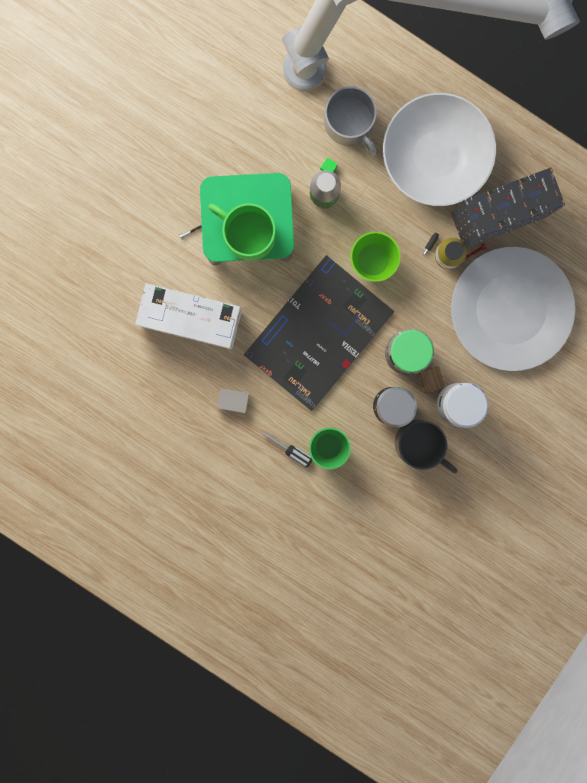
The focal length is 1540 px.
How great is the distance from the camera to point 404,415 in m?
2.52

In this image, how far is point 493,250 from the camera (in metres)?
2.62

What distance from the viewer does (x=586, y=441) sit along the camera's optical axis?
2640 millimetres

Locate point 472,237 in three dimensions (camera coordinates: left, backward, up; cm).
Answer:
(-28.9, -249.1, 24.8)

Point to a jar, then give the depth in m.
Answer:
[462,404], 2.497 m

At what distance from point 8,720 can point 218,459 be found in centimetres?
113.2

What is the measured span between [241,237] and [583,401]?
0.65 m

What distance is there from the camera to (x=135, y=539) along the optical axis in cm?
264.1

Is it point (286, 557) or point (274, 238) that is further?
point (286, 557)

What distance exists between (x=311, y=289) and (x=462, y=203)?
0.32 metres

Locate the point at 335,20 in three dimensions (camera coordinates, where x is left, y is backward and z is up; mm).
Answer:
(-62, -2261, 543)

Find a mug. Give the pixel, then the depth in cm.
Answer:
(247,230), 252.6 cm

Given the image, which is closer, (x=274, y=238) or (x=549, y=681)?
(x=274, y=238)

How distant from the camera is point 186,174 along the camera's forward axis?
8.655 feet

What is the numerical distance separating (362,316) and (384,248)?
123mm

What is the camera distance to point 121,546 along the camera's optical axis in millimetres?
2641

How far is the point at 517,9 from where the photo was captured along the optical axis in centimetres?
219.0

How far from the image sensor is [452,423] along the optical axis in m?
2.52
